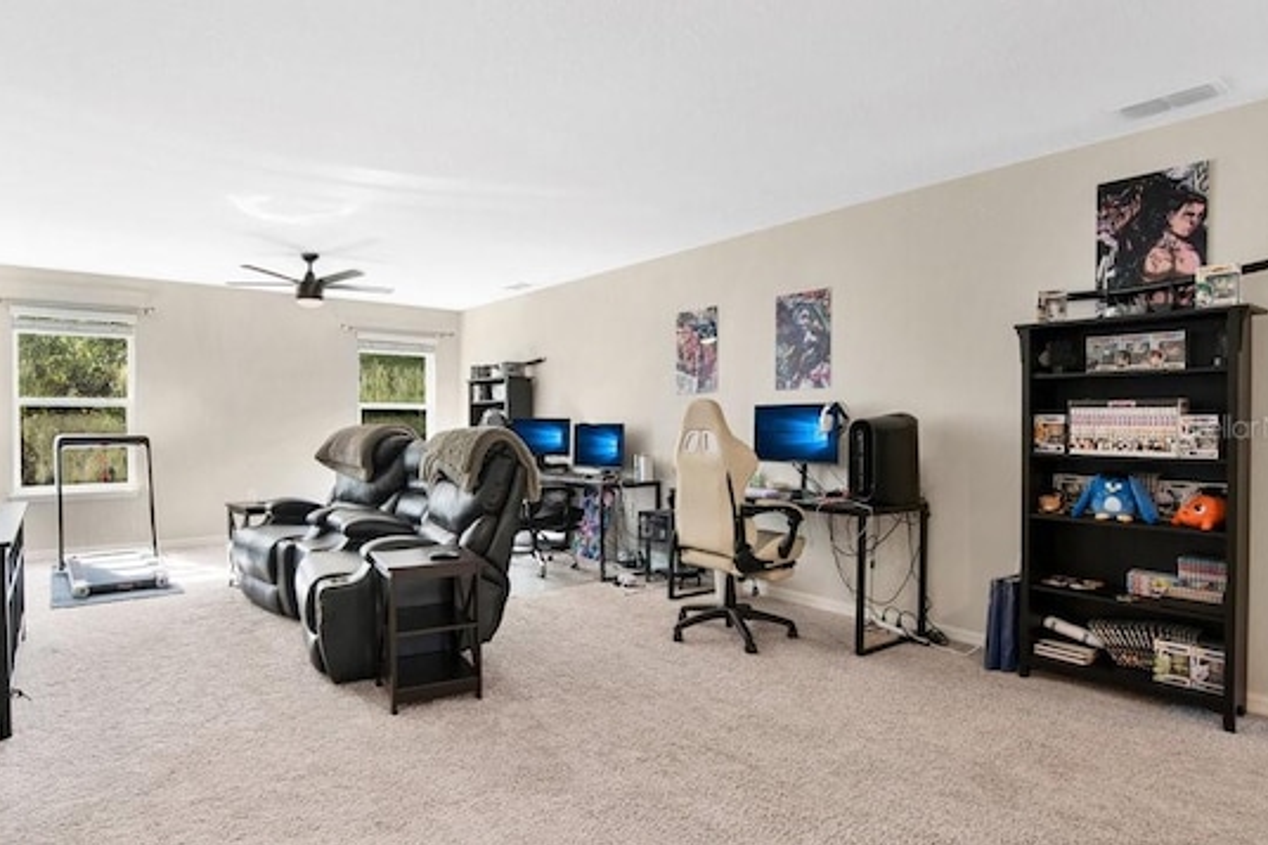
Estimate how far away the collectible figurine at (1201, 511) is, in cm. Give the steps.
Edge pixels: (1172, 516), (1226, 515)
Real span: about 20.9 cm
Span in the image = sqrt((1226 - 1172)^2 + (516 - 515)^2) = 54 px
Focal length: about 790 px
Distance = focal length * real span / span in the image = 790 * 20.9 / 54 = 305.8 cm
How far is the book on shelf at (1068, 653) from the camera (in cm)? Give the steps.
Edge pixels: (1033, 644), (1095, 659)
Real span: about 27.6 cm
Span in the image = sqrt((1095 - 1033)^2 + (659 - 644)^2) = 64 px
Distance = focal length * real span / span in the image = 790 * 27.6 / 64 = 340.7 cm
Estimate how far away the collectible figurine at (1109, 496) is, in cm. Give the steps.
Edge pixels: (1070, 507), (1159, 515)
Real span: about 37.7 cm
Span in the image = sqrt((1159 - 1070)^2 + (515 - 507)^2) = 89 px
Distance = focal length * real span / span in the image = 790 * 37.7 / 89 = 334.6 cm
